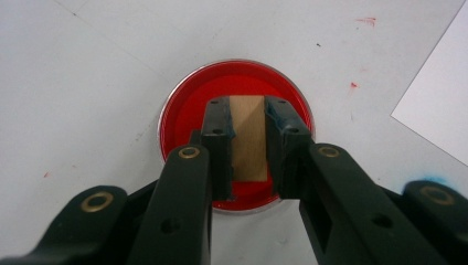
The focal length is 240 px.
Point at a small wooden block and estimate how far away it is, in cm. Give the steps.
Pixel: (247, 113)
Endpoints: (246, 97), (250, 180)
Size in pixels = sqrt((250 - 246)**2 + (180 - 97)**2) = 83 px
Actual size ~ 3.4 cm
Depth = focal length * actual size / size in pixels = 240 * 3.4 / 83 = 9.8 cm
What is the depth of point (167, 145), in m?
0.12
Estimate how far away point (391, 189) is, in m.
0.13
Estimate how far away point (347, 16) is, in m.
0.15
